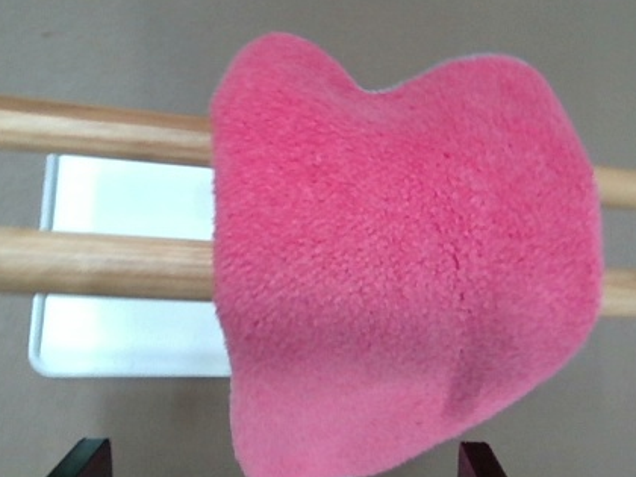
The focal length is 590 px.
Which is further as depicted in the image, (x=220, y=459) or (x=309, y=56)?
(x=220, y=459)

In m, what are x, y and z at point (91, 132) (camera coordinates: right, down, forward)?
(-0.061, -0.028, 0.157)

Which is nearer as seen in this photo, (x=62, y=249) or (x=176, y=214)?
(x=62, y=249)

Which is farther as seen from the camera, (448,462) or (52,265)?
(448,462)

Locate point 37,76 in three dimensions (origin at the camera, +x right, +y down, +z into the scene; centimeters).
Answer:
(-12.3, -7.1, 25.6)

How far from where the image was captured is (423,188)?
0.446 ft

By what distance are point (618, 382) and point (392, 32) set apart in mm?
217

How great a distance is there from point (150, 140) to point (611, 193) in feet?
0.485

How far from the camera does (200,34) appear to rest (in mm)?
276

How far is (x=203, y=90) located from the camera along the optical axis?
0.894 ft

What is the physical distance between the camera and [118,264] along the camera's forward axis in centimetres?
12.7

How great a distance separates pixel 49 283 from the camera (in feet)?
0.406

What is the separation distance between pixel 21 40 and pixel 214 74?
0.276 ft

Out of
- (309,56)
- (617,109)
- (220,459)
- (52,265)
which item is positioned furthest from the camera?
(617,109)

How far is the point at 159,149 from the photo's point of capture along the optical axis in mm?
161

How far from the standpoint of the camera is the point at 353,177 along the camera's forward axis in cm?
13.4

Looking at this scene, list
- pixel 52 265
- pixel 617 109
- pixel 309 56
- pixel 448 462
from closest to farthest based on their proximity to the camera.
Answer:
pixel 52 265
pixel 309 56
pixel 448 462
pixel 617 109

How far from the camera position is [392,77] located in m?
0.297

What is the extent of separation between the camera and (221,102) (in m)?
0.147

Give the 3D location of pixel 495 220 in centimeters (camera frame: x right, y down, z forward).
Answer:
(4.1, -0.4, 13.6)

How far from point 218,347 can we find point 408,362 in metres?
0.129

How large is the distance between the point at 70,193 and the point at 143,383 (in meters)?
0.086

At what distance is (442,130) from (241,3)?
0.583ft
